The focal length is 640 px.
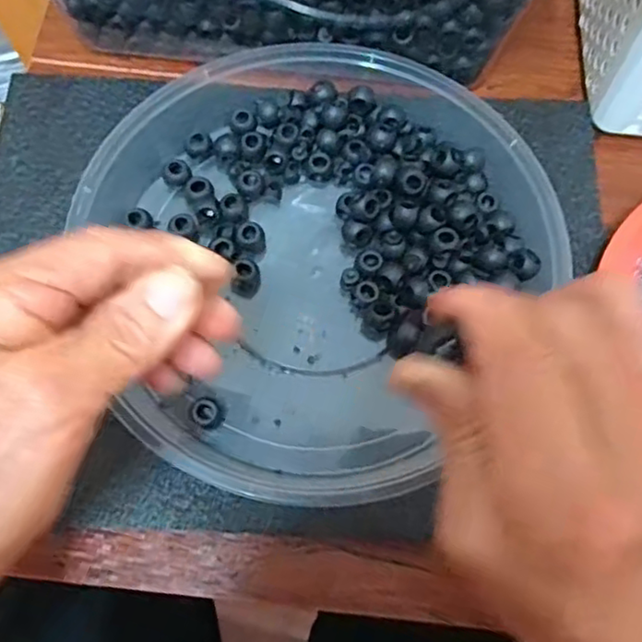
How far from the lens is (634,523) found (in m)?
0.155

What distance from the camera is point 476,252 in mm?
323

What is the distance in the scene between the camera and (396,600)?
0.293 meters

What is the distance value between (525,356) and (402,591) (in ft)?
0.554

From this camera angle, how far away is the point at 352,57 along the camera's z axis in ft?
1.135

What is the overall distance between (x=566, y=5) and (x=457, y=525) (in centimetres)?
37.7

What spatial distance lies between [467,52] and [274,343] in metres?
0.195

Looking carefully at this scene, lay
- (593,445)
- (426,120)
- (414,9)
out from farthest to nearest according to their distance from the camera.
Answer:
(426,120) → (414,9) → (593,445)

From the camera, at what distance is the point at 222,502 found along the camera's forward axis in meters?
0.296

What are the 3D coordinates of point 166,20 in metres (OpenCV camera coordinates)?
(-0.086, -0.168, 0.356)

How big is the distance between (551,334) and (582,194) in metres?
0.218

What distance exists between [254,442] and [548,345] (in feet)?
0.559

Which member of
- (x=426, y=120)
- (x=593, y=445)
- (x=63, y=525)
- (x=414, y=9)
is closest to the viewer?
(x=593, y=445)

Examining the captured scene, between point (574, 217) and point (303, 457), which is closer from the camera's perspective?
point (303, 457)

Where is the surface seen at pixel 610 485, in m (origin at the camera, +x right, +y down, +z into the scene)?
(0.070, 0.040, 0.154)

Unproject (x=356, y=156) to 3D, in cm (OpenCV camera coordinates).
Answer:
(1.9, -9.0, 34.7)

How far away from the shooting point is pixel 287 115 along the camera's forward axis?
0.352 meters

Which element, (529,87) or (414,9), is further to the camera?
(529,87)

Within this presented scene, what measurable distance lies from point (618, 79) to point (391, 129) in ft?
0.410

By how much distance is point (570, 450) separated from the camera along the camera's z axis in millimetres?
158

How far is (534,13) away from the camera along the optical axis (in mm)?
415

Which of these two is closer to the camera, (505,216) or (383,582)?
(383,582)

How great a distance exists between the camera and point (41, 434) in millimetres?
170
